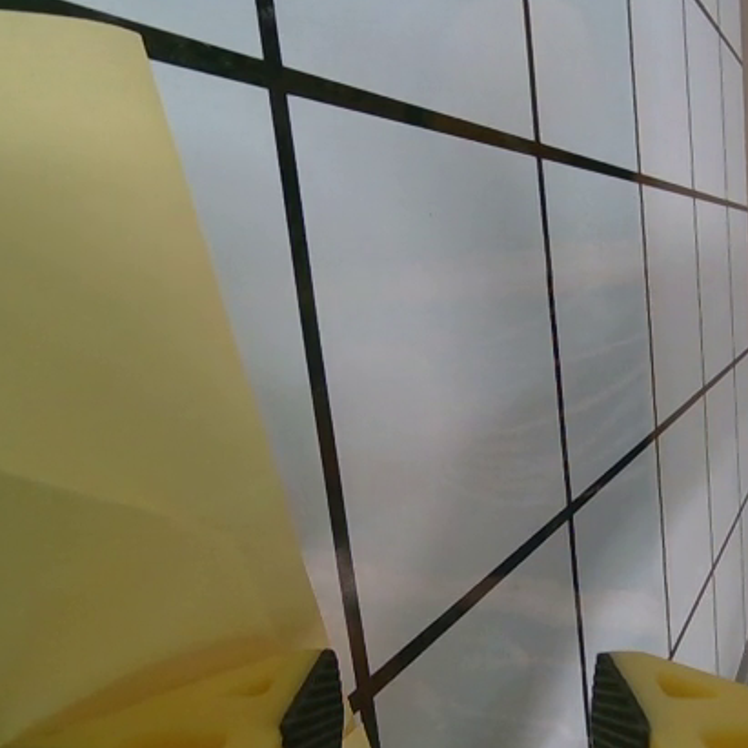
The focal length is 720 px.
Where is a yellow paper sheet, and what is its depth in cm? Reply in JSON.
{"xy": [84, 526], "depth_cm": 7.8}
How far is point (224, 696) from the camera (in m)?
0.077
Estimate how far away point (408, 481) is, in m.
0.136
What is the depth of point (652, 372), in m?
0.289
